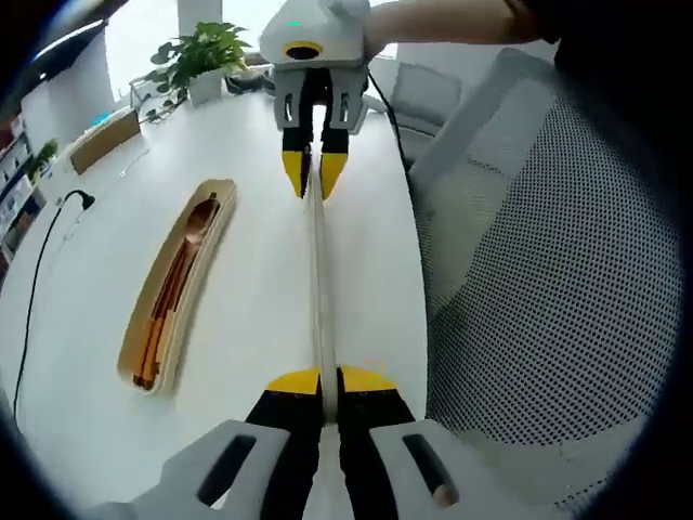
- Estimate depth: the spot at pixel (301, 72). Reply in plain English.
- The estimated depth of the spot at pixel (301, 72) from the camera is 0.149 m.
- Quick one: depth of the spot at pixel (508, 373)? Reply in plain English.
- The estimated depth of the spot at pixel (508, 373) from the camera is 0.109 m.
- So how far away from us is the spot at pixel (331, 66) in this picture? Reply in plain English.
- The photo places the spot at pixel (331, 66) at a depth of 0.139 m.
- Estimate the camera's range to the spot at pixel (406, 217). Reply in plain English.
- The camera is separated from the spot at pixel (406, 217) by 0.259 m.
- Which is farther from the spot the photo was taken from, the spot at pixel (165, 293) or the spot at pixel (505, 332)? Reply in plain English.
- Of the spot at pixel (165, 293) and the spot at pixel (505, 332), the more distant from the viewpoint is the spot at pixel (165, 293).
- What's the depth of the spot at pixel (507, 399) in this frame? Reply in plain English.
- The spot at pixel (507, 399) lies at roughly 0.099 m from the camera.
